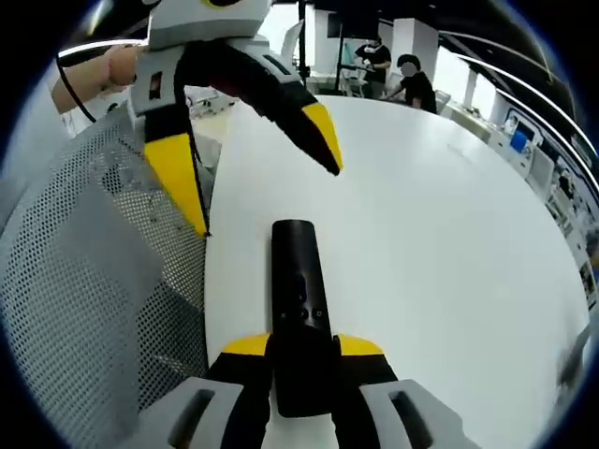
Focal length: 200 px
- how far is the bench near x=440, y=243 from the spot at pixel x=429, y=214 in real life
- The 3D distance between the spot at pixel x=429, y=214 and the bench near x=440, y=243 comes to 4.4cm.
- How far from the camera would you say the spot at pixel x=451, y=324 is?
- From the look of it, the spot at pixel x=451, y=324 is 12.2cm from the camera.
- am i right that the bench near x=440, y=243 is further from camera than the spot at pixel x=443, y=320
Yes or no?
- yes
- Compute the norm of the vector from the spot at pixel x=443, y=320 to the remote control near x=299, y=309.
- A string stretched from the spot at pixel x=443, y=320 to the remote control near x=299, y=309 would measure 12.5cm.
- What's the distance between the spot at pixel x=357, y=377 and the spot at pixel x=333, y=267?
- The segment joining the spot at pixel x=357, y=377 and the spot at pixel x=333, y=267 has a length of 10.4cm.
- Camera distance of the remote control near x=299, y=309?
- The camera sees the remote control near x=299, y=309 at a depth of 11.7cm.
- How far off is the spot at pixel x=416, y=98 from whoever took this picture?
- The spot at pixel x=416, y=98 is at a depth of 139.1cm.
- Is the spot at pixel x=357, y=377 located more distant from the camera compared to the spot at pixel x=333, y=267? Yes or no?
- no
